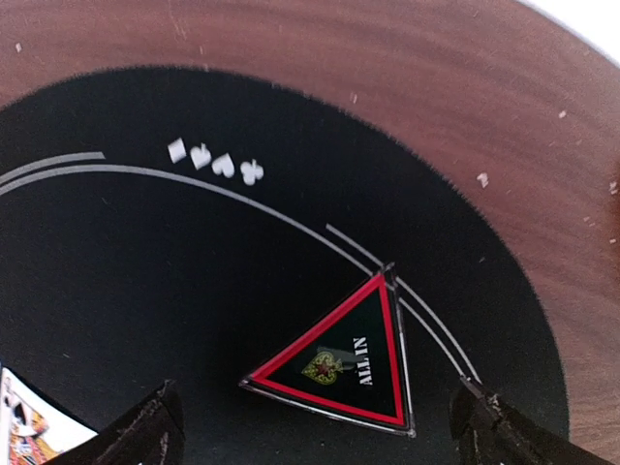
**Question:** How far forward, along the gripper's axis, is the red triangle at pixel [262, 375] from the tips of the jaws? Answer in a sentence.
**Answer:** The red triangle lies ahead of the gripper tips, along the gripper axis, by 1.8 centimeters.

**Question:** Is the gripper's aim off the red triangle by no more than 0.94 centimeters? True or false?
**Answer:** False

